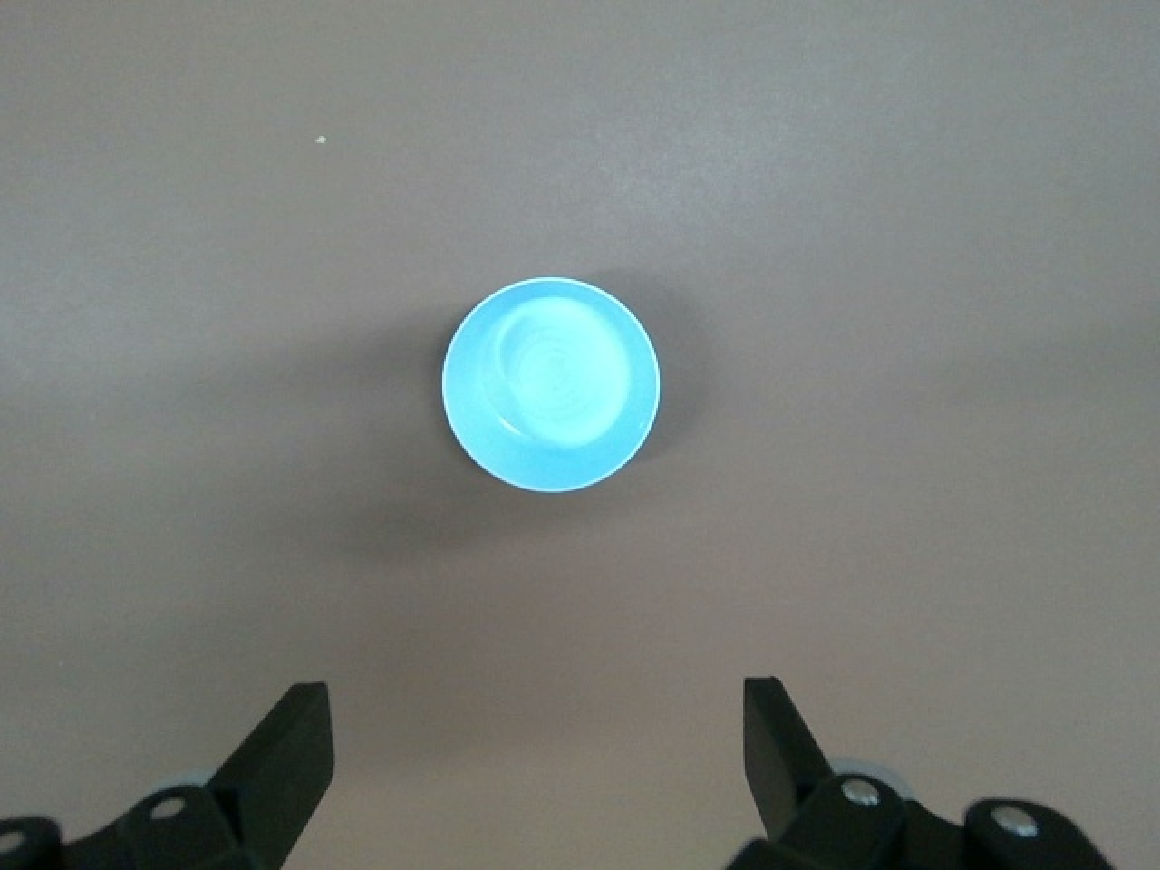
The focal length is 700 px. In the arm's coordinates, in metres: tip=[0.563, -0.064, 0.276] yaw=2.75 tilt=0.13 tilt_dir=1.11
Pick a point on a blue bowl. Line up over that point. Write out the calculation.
Blue bowl: at (550, 367)
Going straight down, the gripper lands at: (566, 423)
Offset right in the image: about -0.009 m
Offset up in the image: about 0.036 m
Image right, in the arm's axes = (cos(yaw), sin(yaw)) = (cos(2.75), sin(2.75)) = (-0.924, 0.382)
Image up, in the arm's axes = (-sin(yaw), cos(yaw)) = (-0.382, -0.924)
Move = offset right * image right + offset up * image up = -0.009 * (-0.924, 0.382) + 0.036 * (-0.382, -0.924) = (-0.005, -0.037) m
Goal = tip + move = (0.563, -0.064) + (-0.005, -0.037) = (0.558, -0.101) m
Length of the move = sqrt((-0.005)^2 + (-0.037)^2) = 0.037 m
Lined up before moving (within 0.02 m)? 0.037 >= 0.02, so no
